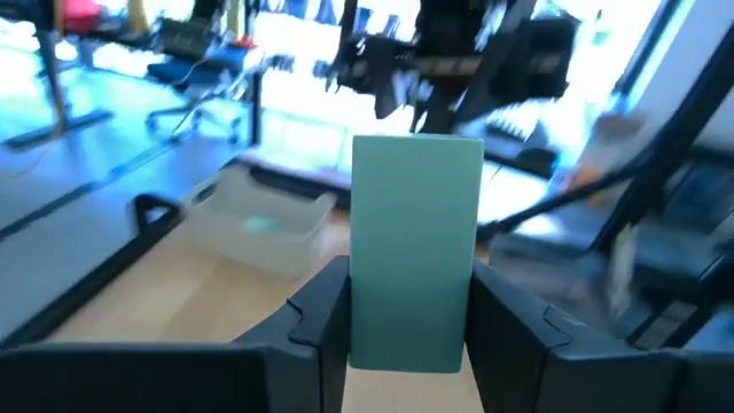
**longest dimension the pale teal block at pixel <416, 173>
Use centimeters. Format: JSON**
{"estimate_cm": 6.0}

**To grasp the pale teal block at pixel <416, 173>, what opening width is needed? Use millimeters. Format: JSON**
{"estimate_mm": 30}

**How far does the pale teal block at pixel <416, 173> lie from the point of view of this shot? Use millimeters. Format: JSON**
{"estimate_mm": 89}

